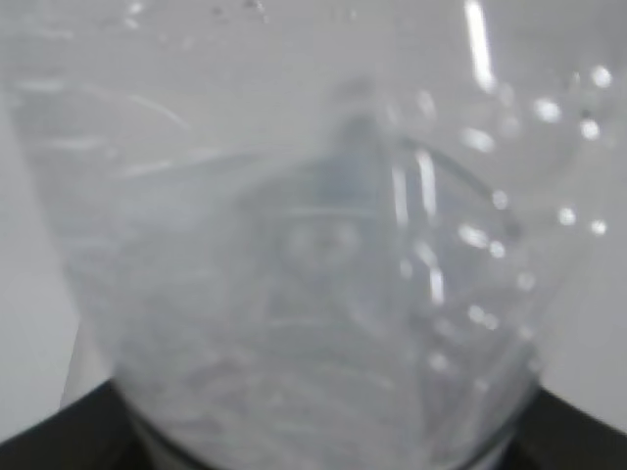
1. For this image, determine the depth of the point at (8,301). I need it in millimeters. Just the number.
399
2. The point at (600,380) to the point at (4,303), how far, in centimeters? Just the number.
43.3
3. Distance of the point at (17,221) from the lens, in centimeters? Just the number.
41.8
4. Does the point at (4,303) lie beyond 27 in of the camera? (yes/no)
no
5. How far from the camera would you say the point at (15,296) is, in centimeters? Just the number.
40.9
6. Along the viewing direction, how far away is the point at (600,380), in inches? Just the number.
10.9
